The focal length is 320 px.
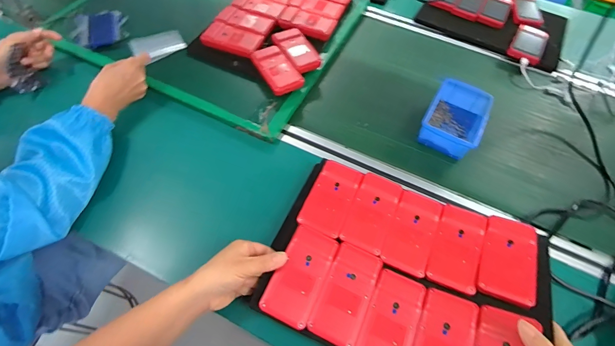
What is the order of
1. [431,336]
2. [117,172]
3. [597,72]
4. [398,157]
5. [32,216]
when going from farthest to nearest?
[597,72] > [398,157] > [117,172] > [32,216] > [431,336]

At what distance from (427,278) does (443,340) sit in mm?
75

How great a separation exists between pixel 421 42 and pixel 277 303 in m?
0.73

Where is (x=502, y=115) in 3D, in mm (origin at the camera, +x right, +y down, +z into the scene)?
(440, -129, 715)

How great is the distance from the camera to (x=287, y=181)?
598mm

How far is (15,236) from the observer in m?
0.43

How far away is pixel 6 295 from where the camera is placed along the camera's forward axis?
527 millimetres

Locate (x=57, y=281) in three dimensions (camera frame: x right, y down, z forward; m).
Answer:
(-0.460, 0.201, 0.584)

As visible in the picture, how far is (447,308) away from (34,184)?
0.59 m

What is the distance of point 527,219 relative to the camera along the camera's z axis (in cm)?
53.6

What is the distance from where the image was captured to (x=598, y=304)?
1.542 ft

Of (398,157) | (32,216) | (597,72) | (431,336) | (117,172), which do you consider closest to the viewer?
(431,336)

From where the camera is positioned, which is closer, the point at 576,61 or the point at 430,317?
the point at 430,317

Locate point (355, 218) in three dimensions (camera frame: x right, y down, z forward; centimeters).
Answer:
(7.0, 6.6, 46.0)

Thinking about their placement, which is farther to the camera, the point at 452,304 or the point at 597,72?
the point at 597,72

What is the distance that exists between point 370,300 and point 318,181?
18.1 centimetres

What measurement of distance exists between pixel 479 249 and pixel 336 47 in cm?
51.5

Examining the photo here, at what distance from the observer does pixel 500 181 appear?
620mm

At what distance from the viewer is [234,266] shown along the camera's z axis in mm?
392

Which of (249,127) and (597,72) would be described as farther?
(597,72)

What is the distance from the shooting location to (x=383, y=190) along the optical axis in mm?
484

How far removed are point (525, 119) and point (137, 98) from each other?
0.80m

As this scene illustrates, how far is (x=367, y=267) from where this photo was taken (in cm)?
42.3
